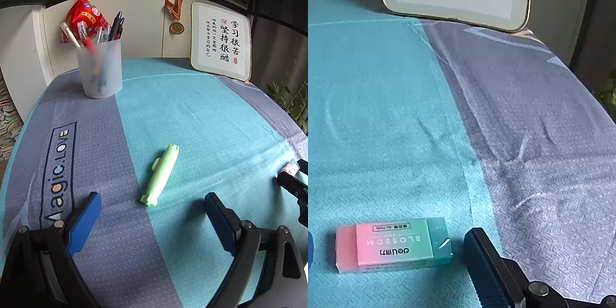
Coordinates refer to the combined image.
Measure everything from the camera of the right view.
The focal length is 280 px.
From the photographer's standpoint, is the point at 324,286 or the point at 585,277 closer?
the point at 324,286

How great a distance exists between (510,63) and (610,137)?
12.1cm

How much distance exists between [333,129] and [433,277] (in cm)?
10.9

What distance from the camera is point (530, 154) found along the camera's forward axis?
0.175 metres

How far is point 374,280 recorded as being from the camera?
104 mm

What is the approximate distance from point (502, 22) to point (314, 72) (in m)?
0.237

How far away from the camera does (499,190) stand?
15.1 centimetres

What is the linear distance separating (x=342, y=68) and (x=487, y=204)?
16.7cm

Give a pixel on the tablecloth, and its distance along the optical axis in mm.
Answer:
(345, 101), 185 mm

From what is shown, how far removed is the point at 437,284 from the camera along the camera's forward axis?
0.109 m

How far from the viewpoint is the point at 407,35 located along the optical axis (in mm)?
281

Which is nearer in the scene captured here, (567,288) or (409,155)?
(567,288)

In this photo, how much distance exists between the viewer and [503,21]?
332mm

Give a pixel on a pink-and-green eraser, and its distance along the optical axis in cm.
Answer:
[393, 244], 10.9 cm

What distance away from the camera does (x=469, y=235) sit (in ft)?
0.365

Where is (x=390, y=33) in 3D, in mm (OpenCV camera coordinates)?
(-72, -131, 282)

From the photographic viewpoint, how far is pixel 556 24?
2.450ft

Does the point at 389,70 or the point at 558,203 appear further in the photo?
the point at 389,70

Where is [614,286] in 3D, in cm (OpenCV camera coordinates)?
(8.4, 6.5, 12.0)
